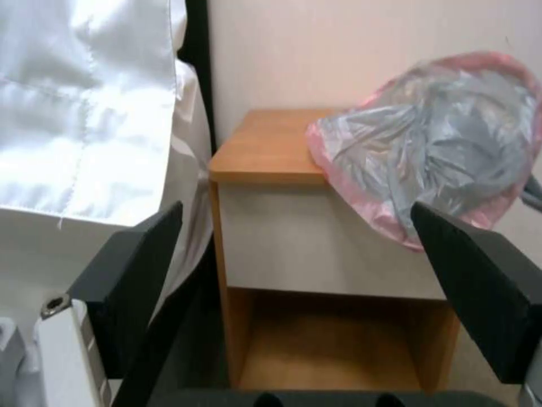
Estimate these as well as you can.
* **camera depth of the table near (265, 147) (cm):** 45.6
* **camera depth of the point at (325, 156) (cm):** 36.4
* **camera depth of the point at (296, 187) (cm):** 39.1
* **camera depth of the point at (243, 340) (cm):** 60.2
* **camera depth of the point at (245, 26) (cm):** 64.8
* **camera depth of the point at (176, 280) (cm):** 43.5
